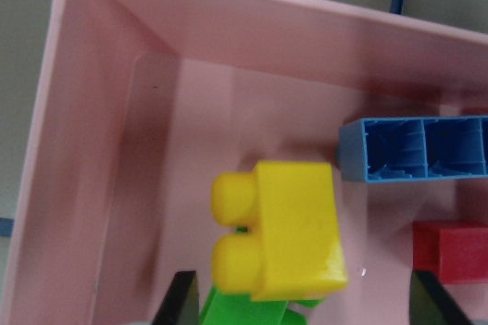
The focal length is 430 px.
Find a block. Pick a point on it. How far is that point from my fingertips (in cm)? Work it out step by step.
Where the fingertips would meet: at (308, 284), depth ≈ 16.0 cm
Block: at (287, 257), depth ≈ 19.2 cm
Ahead = object depth - fingertip depth = 19.2 - 16.0 = 3.2 cm
Right of the fingertips ≈ -0.7 cm
Down from the fingertips ≈ -0.1 cm
Total distance = sqrt(ahead^2 + right^2 + down^2) = sqrt(3.2^2 + (-0.7)^2 + (-0.1)^2) = 3.3 cm
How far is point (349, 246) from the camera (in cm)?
26.6
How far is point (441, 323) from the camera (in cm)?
12.7
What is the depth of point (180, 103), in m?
0.254
